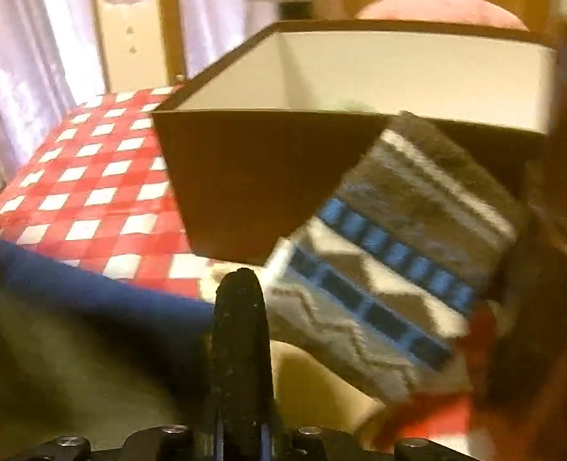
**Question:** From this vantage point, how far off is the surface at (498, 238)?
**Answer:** 8.5 in

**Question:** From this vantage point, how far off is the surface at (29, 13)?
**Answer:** 53.1 in

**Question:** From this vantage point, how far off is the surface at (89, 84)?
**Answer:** 60.9 in

